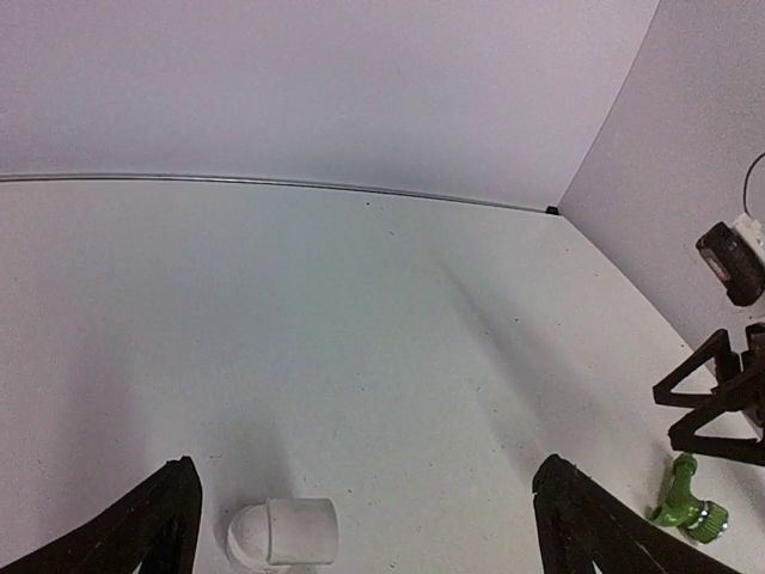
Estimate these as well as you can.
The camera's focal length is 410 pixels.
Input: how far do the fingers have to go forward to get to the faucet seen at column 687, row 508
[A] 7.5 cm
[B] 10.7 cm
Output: [A] 7.5 cm
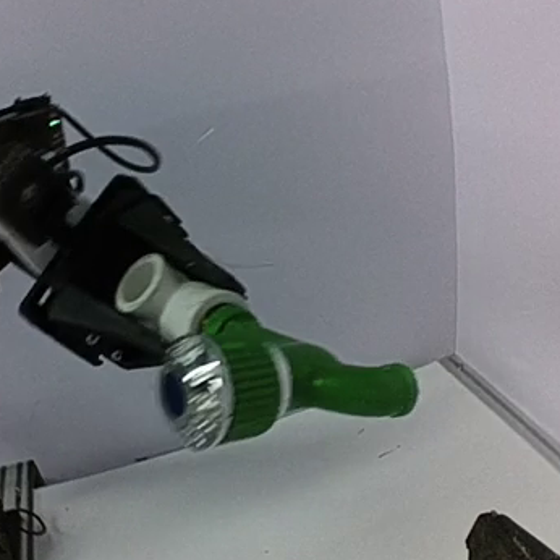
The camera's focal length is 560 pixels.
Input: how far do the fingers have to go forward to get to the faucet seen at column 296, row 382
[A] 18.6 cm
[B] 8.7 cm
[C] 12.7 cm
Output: [B] 8.7 cm
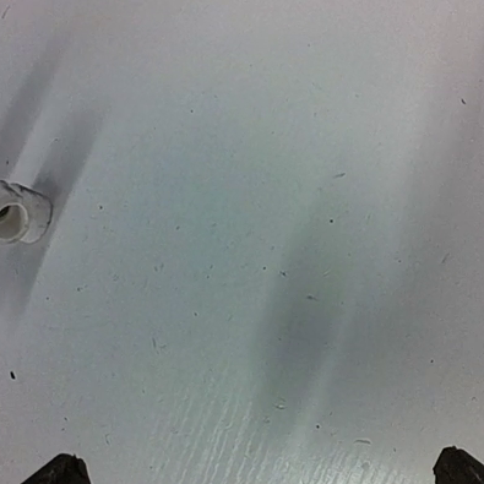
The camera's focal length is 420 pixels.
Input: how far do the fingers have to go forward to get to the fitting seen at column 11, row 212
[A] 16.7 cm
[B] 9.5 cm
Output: [A] 16.7 cm
